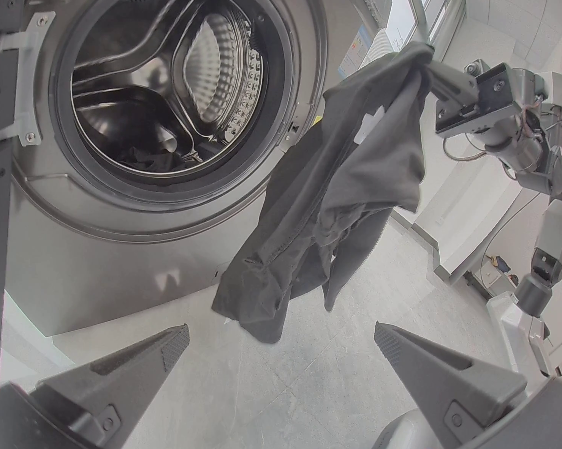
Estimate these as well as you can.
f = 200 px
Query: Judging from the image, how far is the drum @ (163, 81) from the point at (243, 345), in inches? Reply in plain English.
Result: Best guess: 26.3 inches.
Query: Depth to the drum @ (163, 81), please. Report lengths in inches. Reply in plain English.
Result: It's about 13.9 inches away.
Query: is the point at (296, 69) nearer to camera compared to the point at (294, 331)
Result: Yes.
